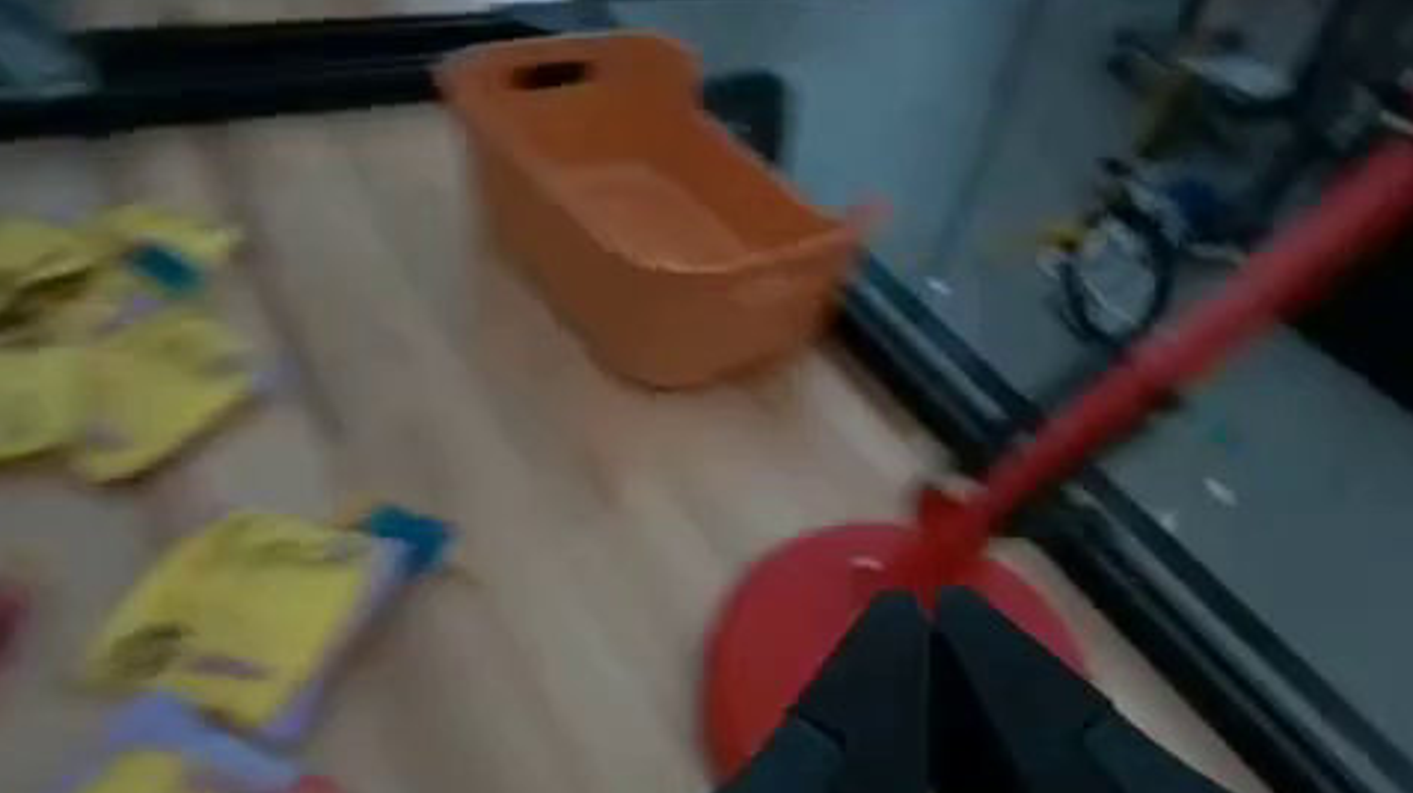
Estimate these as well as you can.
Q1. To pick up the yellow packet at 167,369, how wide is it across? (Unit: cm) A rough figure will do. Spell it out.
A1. Seven centimetres

